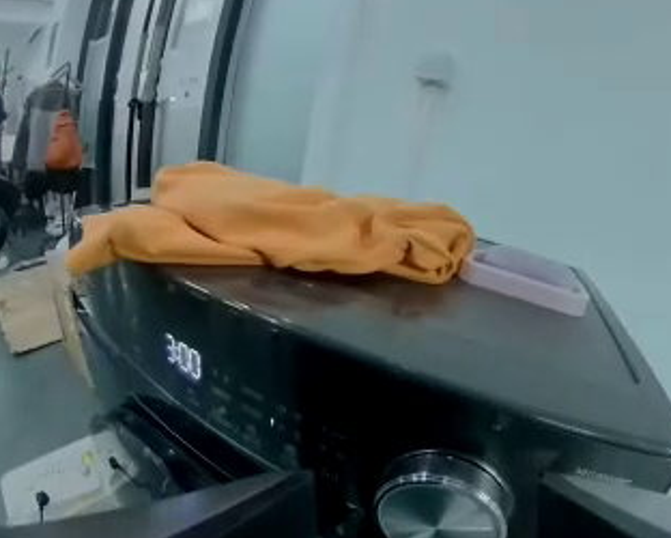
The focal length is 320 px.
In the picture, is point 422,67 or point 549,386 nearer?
point 549,386

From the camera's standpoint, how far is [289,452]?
0.171 meters

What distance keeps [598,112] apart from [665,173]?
0.734ft

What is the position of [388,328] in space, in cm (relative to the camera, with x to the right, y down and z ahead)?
(2.7, 3.2, 17.1)

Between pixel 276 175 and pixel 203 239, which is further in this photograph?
pixel 276 175

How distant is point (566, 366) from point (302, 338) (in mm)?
145

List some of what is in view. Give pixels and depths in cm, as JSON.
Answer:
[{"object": "lit white digital display", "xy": [179, 358], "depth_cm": 21.4}, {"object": "round silver metal dial", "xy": [444, 517], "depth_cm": 11.0}]

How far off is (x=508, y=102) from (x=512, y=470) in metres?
0.887

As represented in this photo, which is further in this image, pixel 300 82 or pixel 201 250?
pixel 300 82

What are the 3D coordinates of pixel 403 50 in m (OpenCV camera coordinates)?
(0.164, -0.642, 0.866)

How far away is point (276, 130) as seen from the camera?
1.613m

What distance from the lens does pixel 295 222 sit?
0.236 m

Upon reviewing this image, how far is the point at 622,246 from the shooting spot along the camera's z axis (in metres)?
0.607

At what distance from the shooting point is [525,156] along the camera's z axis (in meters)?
0.723

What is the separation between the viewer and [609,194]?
2.009 feet

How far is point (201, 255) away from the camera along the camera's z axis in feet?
0.733

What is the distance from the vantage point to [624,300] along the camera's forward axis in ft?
2.016

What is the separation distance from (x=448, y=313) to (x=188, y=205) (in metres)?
0.221
